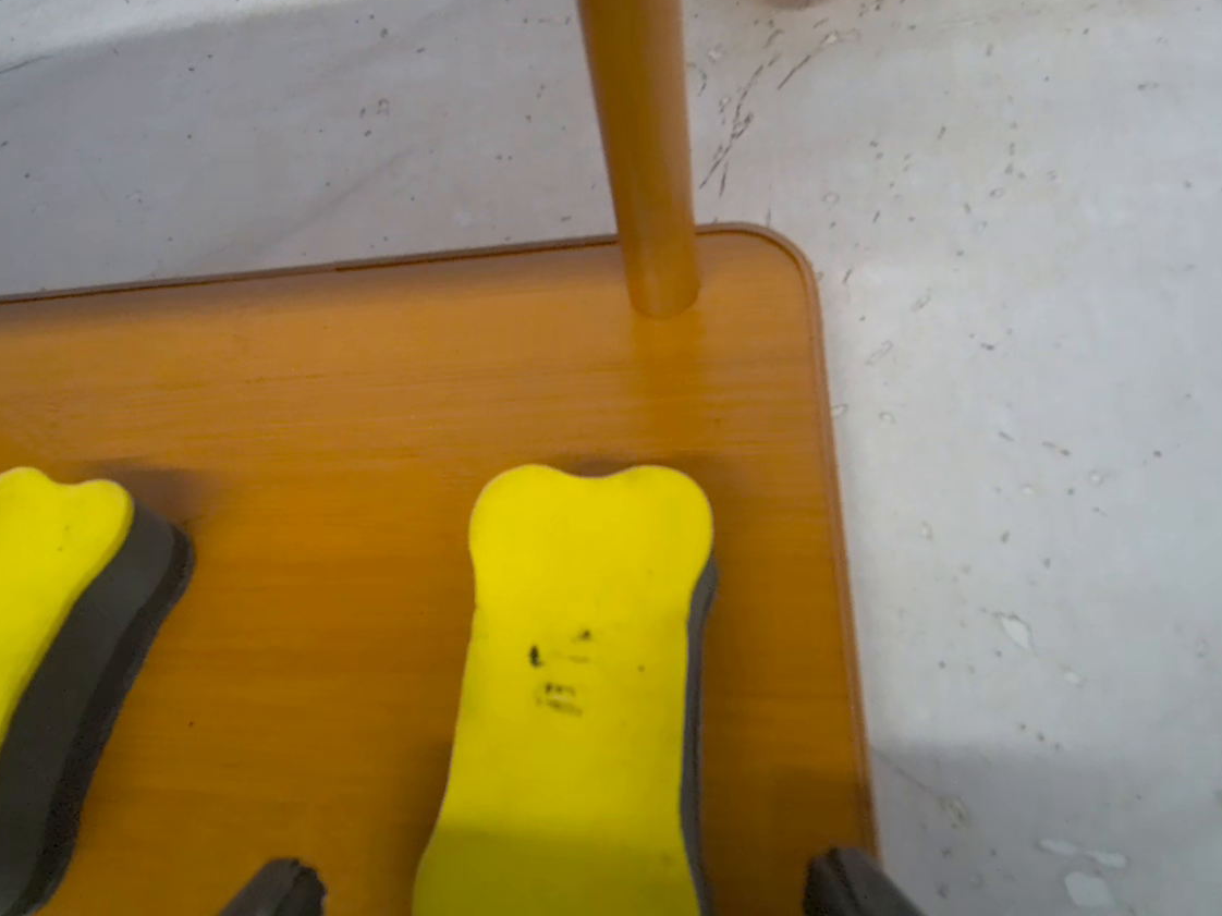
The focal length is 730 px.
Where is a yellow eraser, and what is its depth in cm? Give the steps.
Position in the image: (557, 881)
Edges: (453, 747), (696, 750)
Apparent span = √((696 − 453)² + (750 − 747)²) = 243 px
Actual span ≈ 3.4 cm
Depth = focal length × actual span ÷ apparent span = 730 × 3.4 ÷ 243 = 10.2 cm
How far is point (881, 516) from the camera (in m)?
0.138
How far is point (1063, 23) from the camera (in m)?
0.181
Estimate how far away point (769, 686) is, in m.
0.120
